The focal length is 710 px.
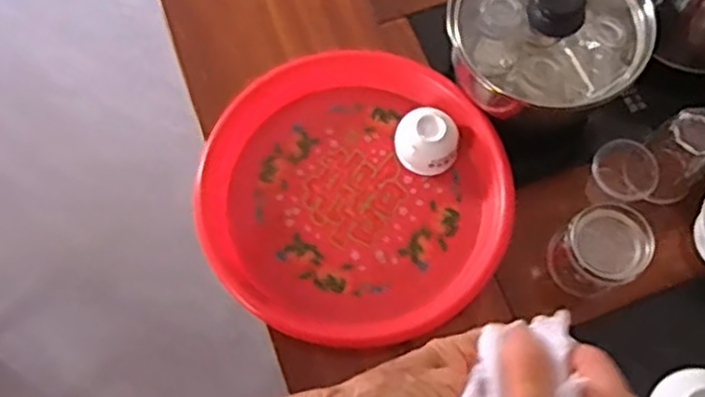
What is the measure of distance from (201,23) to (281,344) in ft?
1.05

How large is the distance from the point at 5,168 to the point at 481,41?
1074 millimetres

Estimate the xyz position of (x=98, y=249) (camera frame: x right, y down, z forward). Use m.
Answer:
(-0.492, 0.098, 1.375)

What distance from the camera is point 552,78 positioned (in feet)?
1.88

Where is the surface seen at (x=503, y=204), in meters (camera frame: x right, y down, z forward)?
(0.124, 0.005, 0.583)

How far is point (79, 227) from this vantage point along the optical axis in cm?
136.4

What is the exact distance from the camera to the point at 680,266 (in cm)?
60.3

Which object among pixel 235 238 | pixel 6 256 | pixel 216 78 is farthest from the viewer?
pixel 6 256

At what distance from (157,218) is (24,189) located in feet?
0.83

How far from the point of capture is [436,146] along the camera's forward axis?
1.959ft

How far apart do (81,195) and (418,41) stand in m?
0.92

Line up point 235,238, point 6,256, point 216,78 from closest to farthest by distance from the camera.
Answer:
1. point 235,238
2. point 216,78
3. point 6,256

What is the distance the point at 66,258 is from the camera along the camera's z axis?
1.35 metres

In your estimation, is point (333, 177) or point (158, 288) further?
point (158, 288)

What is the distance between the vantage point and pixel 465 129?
2.027 feet

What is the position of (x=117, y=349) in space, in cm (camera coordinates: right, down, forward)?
(-46.8, 30.2, 141.8)

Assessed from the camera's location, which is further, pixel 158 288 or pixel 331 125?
pixel 158 288

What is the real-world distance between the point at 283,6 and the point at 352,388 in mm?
436

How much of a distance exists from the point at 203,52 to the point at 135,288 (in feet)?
2.82

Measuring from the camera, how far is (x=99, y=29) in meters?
1.52

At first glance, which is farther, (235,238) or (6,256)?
(6,256)

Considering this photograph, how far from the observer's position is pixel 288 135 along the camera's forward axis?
629 mm

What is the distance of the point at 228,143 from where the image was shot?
613 millimetres
